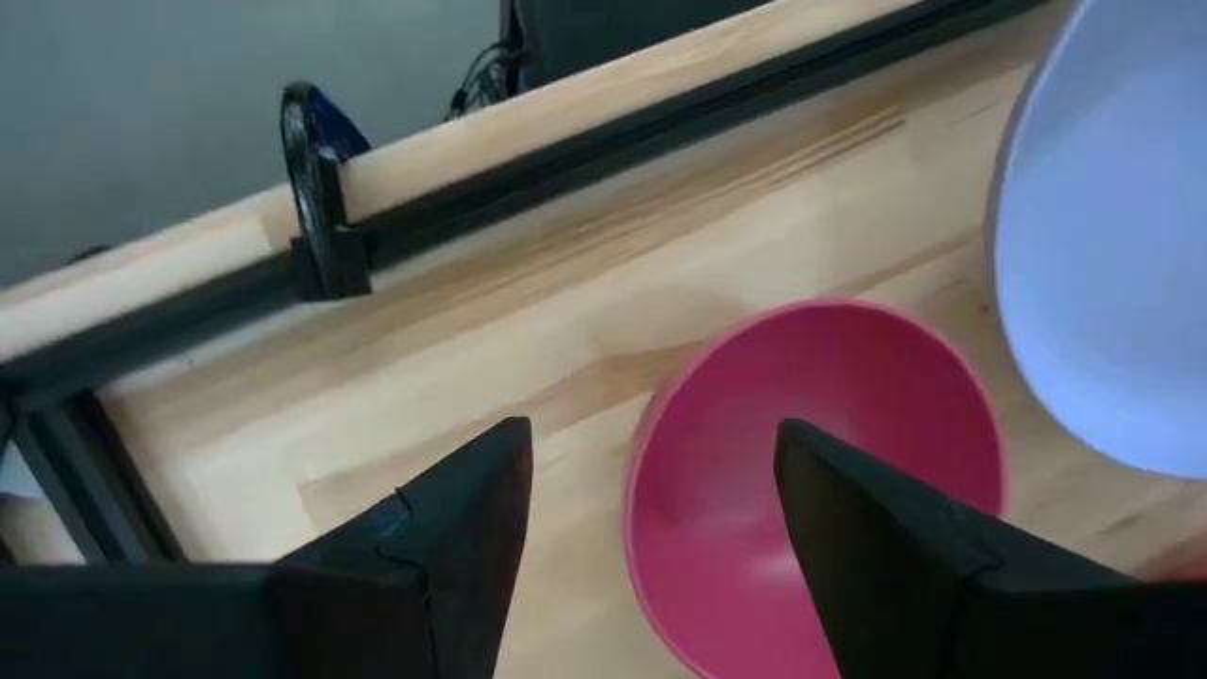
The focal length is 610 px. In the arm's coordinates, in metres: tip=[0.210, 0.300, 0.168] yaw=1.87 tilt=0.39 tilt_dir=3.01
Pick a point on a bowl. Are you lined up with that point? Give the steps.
Bowl: at (732, 474)
Spot straight below the gripper: (568, 386)
Offset right in the image ≈ 0.074 m
Offset up in the image ≈ -0.042 m
Image right, in the arm's axes = (cos(yaw), sin(yaw)) = (cos(1.87), sin(1.87)) = (-0.295, 0.956)
Image up, in the arm's axes = (-sin(yaw), cos(yaw)) = (-0.956, -0.295)
Move = offset right × image right + offset up × image up = 0.074 × (-0.295, 0.956) + (-0.042) × (-0.956, -0.295) = (0.018, 0.083) m
Goal = tip + move = (0.210, 0.300) + (0.018, 0.083) = (0.228, 0.383) m
Length of the move = √(0.018² + 0.083²) = 0.085 m
Lined up (within 0.02 m)? 0.085 ≥ 0.02, so no
